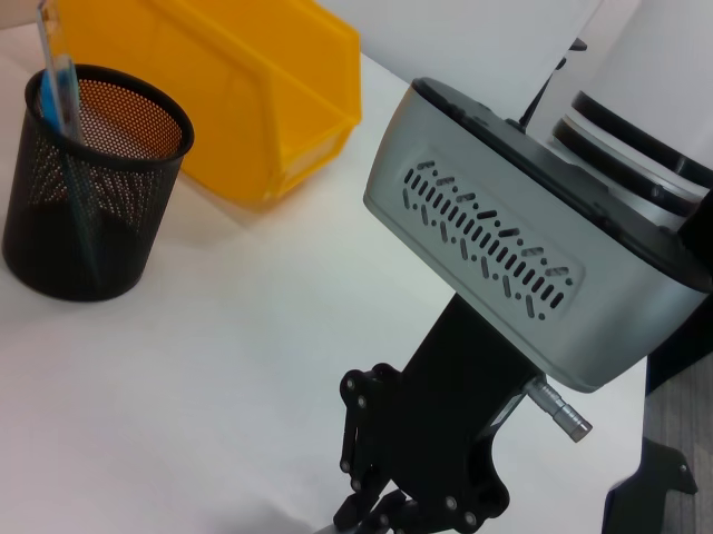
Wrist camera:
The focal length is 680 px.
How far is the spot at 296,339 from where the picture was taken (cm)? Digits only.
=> 43.3
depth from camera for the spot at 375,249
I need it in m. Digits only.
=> 0.544
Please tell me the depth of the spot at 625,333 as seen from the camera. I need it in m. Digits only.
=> 0.134
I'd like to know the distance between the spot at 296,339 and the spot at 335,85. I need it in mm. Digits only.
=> 227
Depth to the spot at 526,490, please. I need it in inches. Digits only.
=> 16.8
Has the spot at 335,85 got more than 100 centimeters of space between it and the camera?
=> nope
